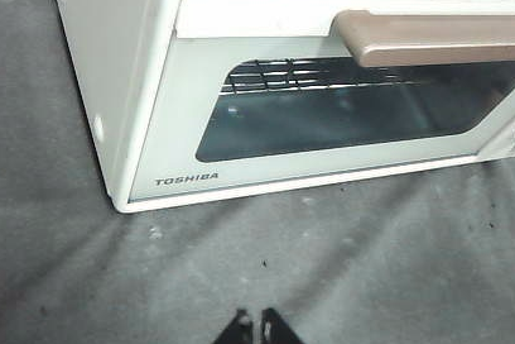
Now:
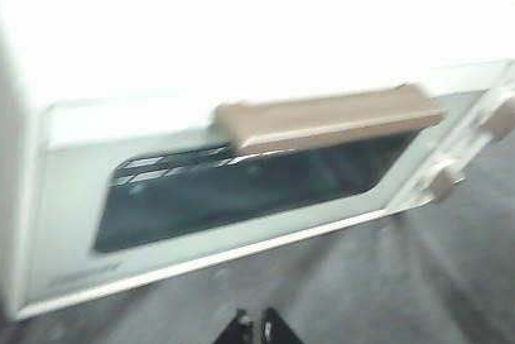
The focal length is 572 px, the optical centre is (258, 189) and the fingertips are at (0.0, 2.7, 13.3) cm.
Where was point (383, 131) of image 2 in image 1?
[501, 56]
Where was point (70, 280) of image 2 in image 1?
[173, 181]
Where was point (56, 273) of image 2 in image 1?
[162, 173]
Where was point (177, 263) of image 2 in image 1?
[270, 182]
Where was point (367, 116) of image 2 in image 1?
[488, 38]
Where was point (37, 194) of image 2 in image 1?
[158, 86]
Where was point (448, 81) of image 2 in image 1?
out of view
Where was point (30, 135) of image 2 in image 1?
[163, 20]
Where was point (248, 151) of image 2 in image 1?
[366, 61]
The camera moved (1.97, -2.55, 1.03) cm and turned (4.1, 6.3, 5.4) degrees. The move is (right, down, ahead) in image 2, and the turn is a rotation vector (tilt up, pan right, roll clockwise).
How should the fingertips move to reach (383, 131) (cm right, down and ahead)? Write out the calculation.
In image 1: (501, 56)
Lens distortion: small
Corrected for the turn = (501, 56) rotated by (-4.1, -6.3, -5.4) degrees = (416, 85)
Shift in y = 85 - 131 = -46 px
Pixels from centre = 85 - 189 = -104 px
Depth = (focal length * move down - pixels from centre * move ahead) / shift = (572 * (-2.55) - (-104) * 1.03) / (-46) = (-1458.6 - (-107.12)) / (-46) = -1351.48 / (-46) = 29.4 cm
Right of the camera = (x - centre x) * depth / focal length = (383 - 258) * 29.4 / 572 = 6.4 cm
Down from the camera = (y - centre y) * depth / focal length = (131 - 189) * 29.4 / 572 = -3.0 cm
Offset = (right, down, depth) - fingertips = (6.4, -3.0, 29.4) - (0.0, 2.7, 13.3) = (6.4, -5.7, 16.1) cm
Between the fingers? no
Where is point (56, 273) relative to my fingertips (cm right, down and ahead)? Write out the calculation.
In image 1: (162, 173)
Lens distortion: small
Corrected for the turn = (162, 173) rotated by (-4.1, -6.3, -5.4) degrees = (97, 226)
Shift in y = 226 - 273 = -47 px
Pixels from centre = 226 - 189 = 37 px
Depth = (focal length * move down - pixels from centre * move ahead) / shift = (572 * (-2.55) - 37 * 1.03) / (-47) = (-1458.6 - 38.11) / (-47) = -1496.71 / (-47) = 31.8 cm
Right of the camera = (x - centre x) * depth / focal length = (56 - 258) * 31.8 / 572 = -11.2 cm
Down from the camera = (y - centre y) * depth / focal length = (273 - 189) * 31.8 / 572 = 4.7 cm
Offset = (right, down, depth) - fingertips = (-11.2, 4.7, 31.8) - (0.0, 2.7, 13.3) = (-11.2, 2.0, 18.5) cm
Between the fingers? no
